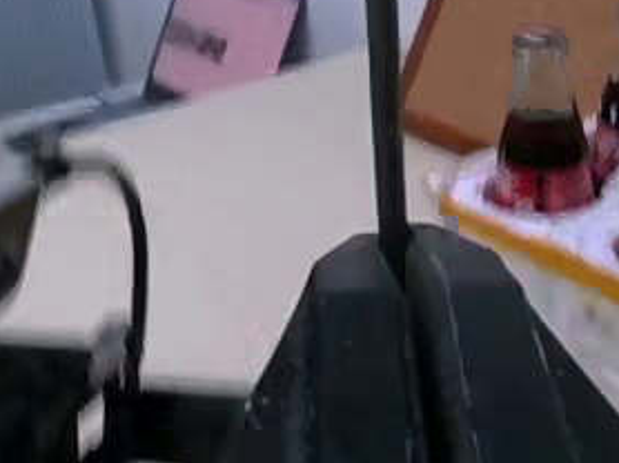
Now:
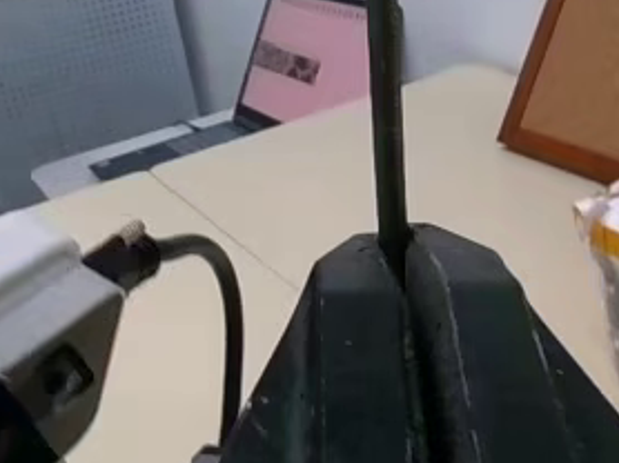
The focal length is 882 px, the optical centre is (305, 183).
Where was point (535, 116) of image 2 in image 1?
[416, 97]
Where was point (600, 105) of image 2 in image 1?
[471, 92]
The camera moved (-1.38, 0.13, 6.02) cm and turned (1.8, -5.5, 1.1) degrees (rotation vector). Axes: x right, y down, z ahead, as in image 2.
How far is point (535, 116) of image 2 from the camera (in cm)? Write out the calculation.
In image 1: (416, 97)
Lens distortion: small
With the camera's turn undone = (416, 97) rotated by (-1.8, 5.5, -1.1) degrees = (501, 121)
Shift in x = 501 - 535 = -34 px
Pixels from centre = 501 - 305 = 196 px
Depth = (focal length * move right - pixels from centre * move ahead) / shift = (882 * (-1.38) - 196 * 6.02) / (-34) = (-1217.16 - 1179.92) / (-34) = -2397.08 / (-34) = 70.5 cm
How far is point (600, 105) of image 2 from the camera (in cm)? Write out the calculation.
In image 1: (471, 92)
Lens distortion: small
With the camera's turn undone = (471, 92) rotated by (-1.8, 5.5, -1.1) degrees = (558, 114)
Shift in x = 558 - 600 = -42 px
Pixels from centre = 558 - 305 = 253 px
Depth = (focal length * move right - pixels from centre * move ahead) / shift = (882 * (-1.38) - 253 * 6.02) / (-42) = (-1217.16 - 1523.06) / (-42) = -2740.22 / (-42) = 65.2 cm
